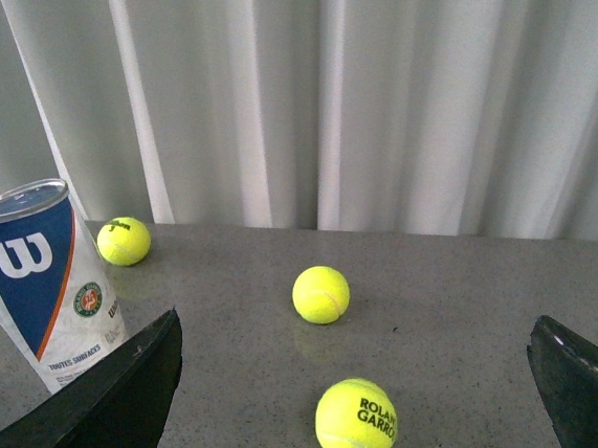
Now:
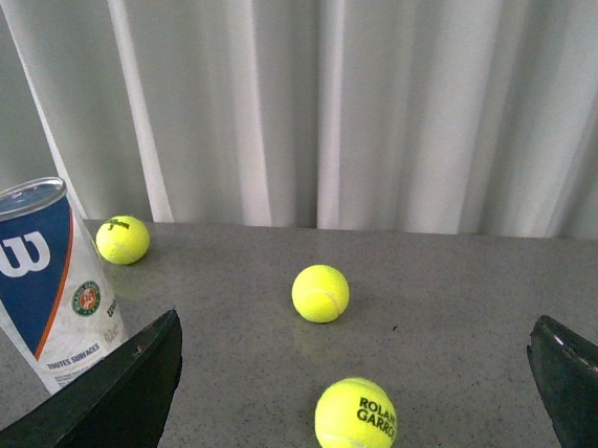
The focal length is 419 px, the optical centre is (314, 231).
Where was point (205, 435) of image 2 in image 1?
[206, 436]
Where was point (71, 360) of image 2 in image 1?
[73, 361]
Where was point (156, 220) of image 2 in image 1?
[157, 221]
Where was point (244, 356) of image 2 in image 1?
[245, 357]
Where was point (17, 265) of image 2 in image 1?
[19, 266]
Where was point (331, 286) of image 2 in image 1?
[331, 287]
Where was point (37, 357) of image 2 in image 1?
[38, 358]
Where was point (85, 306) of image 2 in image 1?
[87, 307]
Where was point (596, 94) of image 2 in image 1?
[596, 96]
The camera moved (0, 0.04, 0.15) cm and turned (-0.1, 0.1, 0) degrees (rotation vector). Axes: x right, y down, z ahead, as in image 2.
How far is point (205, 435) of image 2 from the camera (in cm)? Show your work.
Same point in image 1: (206, 436)
Lens distortion: small
Corrected for the turn = (206, 436) rotated by (0.1, -0.1, 0) degrees = (205, 435)
Disparity in x = 205 − 205 = 0 px, too small to triangulate
Estimated depth ≈ 37.0 cm
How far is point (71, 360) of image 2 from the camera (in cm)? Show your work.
Same point in image 1: (73, 361)
Lens distortion: small
Corrected for the turn = (73, 361) rotated by (0.1, -0.1, 0) degrees = (72, 360)
Disparity in x = 72 − 71 = 1 px, too small to triangulate
Estimated depth ≈ 32.3 cm
